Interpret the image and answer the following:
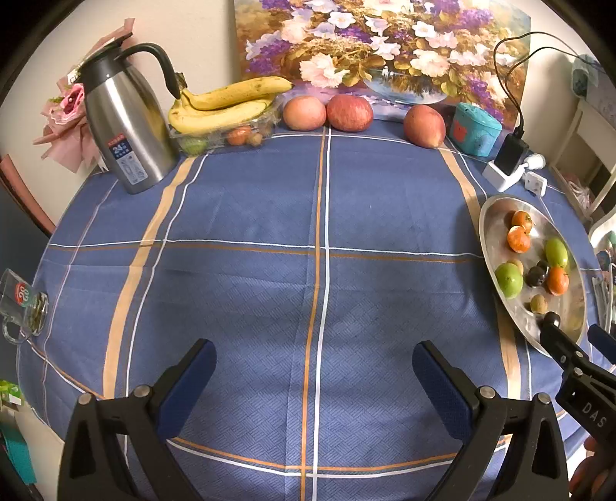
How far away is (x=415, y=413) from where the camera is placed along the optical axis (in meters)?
0.161

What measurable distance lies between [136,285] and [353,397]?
26.6cm

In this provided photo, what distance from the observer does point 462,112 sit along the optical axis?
29.1cm

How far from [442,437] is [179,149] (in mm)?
545

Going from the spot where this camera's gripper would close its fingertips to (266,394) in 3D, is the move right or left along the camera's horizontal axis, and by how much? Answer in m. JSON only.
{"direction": "left", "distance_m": 0.038}

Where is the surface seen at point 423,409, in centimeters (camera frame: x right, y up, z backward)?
(9.6, -12.0, -16.2)

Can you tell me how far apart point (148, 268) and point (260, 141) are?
25.0 cm

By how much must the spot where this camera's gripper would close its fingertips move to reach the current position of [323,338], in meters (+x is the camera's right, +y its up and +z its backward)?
(0.011, -0.024, -0.068)

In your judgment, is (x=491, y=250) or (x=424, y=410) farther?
(x=491, y=250)

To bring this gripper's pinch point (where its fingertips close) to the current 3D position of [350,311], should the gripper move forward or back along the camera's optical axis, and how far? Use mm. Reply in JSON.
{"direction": "forward", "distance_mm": 80}

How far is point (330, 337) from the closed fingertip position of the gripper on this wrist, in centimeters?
7.4

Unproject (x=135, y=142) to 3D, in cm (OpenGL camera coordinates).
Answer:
(-26.8, 19.6, -24.5)

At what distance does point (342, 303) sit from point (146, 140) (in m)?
0.373

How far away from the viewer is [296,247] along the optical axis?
0.244 m

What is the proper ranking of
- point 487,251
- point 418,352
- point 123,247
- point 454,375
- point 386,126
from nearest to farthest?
point 454,375, point 418,352, point 487,251, point 123,247, point 386,126

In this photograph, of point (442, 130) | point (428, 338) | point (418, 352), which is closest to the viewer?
point (418, 352)

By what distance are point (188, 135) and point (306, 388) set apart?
1.276 ft

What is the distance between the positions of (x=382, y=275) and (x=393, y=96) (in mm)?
362

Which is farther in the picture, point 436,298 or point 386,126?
point 386,126

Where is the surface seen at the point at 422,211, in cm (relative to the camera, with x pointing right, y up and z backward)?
(13.5, 7.3, -26.1)

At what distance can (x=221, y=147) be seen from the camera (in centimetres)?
34.2

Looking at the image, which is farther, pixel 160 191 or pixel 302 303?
pixel 160 191

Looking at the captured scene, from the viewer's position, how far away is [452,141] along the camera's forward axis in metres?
0.355

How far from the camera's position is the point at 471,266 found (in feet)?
0.739

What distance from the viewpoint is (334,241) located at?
0.246 meters

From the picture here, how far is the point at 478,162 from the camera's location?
1.066 ft

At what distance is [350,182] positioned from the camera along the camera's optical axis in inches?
11.28
